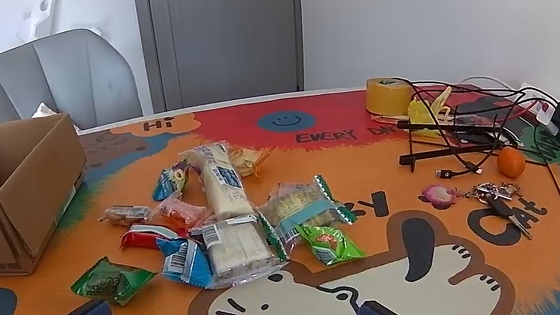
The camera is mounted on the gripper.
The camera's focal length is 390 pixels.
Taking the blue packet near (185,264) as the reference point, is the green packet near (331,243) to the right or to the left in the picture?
Right
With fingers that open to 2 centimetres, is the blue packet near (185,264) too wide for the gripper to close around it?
Yes
